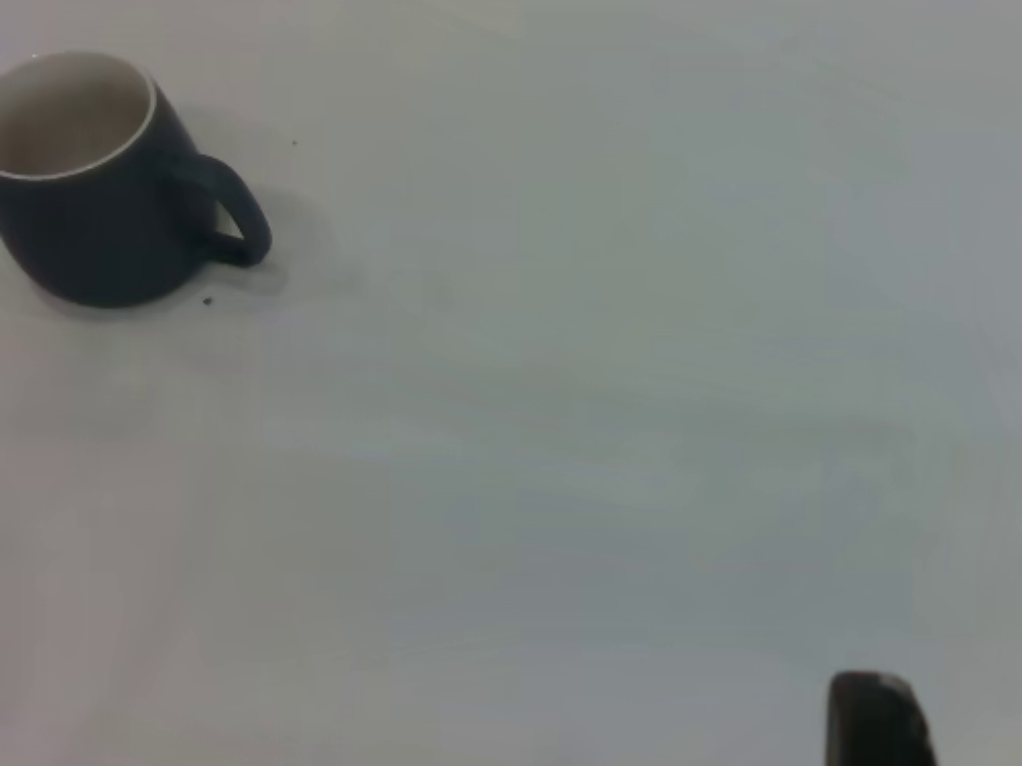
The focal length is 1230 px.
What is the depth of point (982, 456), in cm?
52.2
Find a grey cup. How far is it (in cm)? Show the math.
Pixel: (92, 185)
Endpoints: (136, 68), (136, 305)
Size in pixels = 305 - 68 = 237 px
Physical size ≈ 10.3 cm
Distance from the camera = focal length * physical size / size in pixels = 1230 * 10.3 / 237 = 53.5 cm
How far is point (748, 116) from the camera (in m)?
0.620
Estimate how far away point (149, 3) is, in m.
0.657
